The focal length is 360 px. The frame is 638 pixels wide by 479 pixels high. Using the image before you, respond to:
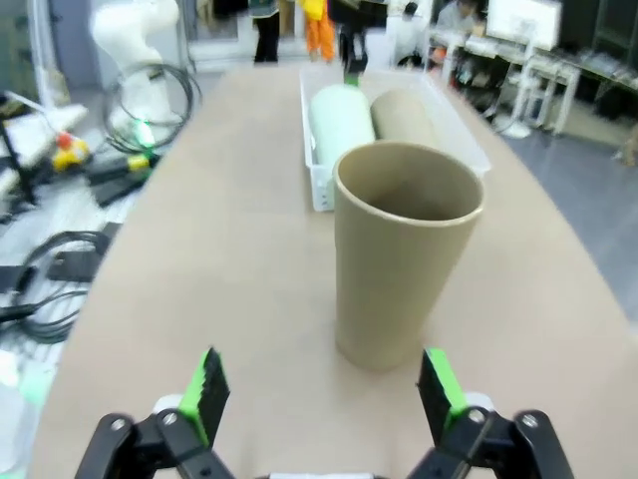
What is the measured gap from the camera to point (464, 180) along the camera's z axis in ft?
0.68

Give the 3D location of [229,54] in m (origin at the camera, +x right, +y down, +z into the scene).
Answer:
(-1.065, -2.309, 3.718)

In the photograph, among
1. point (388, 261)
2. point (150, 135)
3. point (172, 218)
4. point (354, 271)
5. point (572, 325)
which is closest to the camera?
point (388, 261)

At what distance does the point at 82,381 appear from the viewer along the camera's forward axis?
0.25 m

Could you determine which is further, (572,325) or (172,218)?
(172,218)

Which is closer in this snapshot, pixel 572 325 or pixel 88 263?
pixel 572 325

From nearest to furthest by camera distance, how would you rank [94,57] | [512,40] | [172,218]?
1. [172,218]
2. [512,40]
3. [94,57]

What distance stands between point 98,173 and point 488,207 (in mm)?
800

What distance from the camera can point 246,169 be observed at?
497mm

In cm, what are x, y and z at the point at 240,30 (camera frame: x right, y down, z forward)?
(-91.1, -252.2, 352.7)

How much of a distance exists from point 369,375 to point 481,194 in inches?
6.47

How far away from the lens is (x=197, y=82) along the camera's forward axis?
11.264ft

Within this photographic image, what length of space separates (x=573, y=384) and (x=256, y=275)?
1.056ft

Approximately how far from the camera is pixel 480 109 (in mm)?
2744

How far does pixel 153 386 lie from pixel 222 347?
0.07 m

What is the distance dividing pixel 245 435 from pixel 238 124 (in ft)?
1.75

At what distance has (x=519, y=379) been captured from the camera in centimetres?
26.4

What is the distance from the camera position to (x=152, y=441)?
0.276 feet

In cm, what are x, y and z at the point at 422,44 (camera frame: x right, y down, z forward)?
(117.9, -239.4, 359.8)

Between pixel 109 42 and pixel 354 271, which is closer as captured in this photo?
pixel 354 271

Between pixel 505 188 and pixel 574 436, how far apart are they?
0.37m

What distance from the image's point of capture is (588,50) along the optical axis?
3275 mm

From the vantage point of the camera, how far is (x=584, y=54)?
311.4 centimetres
